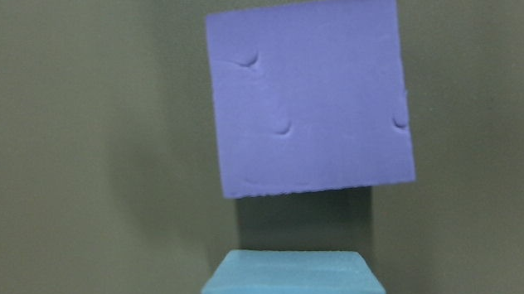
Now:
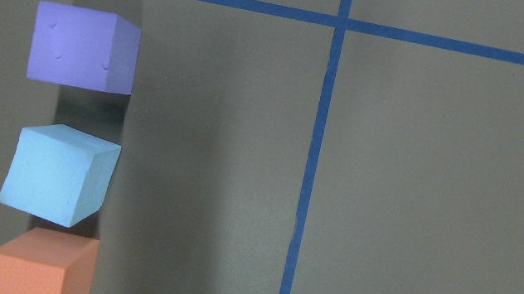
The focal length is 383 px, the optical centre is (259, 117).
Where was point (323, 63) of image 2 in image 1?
out of view
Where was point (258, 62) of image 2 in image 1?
out of view
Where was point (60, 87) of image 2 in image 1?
hidden
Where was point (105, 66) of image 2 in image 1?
[401, 121]
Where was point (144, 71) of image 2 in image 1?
hidden
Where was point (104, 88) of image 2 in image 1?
[412, 173]
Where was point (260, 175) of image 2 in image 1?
out of view
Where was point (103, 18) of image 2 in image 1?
[364, 11]
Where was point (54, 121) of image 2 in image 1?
[240, 246]
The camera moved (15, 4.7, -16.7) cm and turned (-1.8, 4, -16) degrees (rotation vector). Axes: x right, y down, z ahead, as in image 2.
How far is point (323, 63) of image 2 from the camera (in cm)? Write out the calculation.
Match in image 1: out of view, so can't triangulate
Estimated depth ≈ 35.0 cm
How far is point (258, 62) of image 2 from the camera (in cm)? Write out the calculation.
Match in image 1: out of view, so can't triangulate
Estimated depth ≈ 35.0 cm
